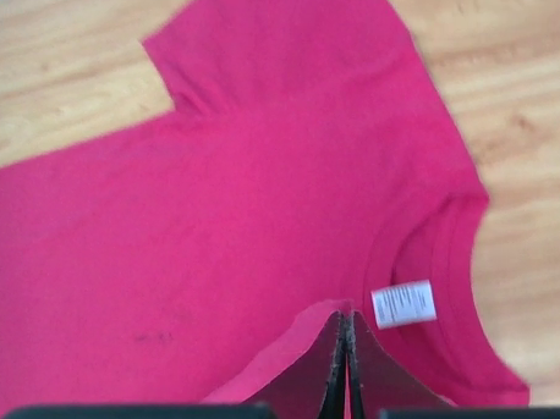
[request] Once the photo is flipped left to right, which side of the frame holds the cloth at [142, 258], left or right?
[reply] right
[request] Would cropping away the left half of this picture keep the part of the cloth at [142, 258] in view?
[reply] no
